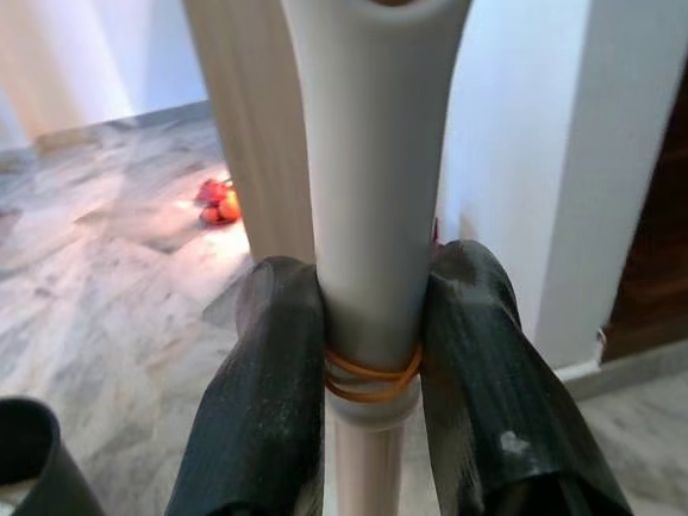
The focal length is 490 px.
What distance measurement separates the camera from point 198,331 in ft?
4.163

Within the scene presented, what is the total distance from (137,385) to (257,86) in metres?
0.740

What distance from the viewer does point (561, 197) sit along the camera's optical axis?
0.701m

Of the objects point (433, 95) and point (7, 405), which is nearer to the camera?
point (433, 95)

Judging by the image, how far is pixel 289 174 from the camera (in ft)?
3.381

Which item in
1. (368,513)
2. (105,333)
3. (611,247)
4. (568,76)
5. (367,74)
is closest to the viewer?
(367,74)

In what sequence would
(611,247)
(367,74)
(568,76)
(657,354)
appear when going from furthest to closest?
1. (657,354)
2. (611,247)
3. (568,76)
4. (367,74)

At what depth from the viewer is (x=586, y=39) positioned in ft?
1.846

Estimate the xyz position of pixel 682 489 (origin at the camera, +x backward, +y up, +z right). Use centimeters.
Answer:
(-82.0, -38.5, 56.4)

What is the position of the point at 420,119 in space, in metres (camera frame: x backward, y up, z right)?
(-0.065, 0.018, 0.010)

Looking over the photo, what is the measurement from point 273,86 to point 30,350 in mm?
984

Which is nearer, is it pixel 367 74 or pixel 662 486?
pixel 367 74

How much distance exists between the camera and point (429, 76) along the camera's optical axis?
6.2 cm

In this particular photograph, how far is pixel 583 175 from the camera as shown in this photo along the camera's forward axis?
0.660 metres

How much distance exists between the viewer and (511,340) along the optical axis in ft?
0.230

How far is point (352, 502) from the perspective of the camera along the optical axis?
0.425ft

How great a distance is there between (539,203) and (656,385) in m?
0.504

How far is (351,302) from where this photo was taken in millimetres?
82

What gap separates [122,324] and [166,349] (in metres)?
0.200

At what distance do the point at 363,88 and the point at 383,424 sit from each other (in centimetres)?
6.9

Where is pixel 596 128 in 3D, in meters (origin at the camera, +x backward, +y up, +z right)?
(-0.609, 0.163, 0.317)

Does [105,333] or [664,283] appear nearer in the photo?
[664,283]

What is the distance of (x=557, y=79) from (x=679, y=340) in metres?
0.594
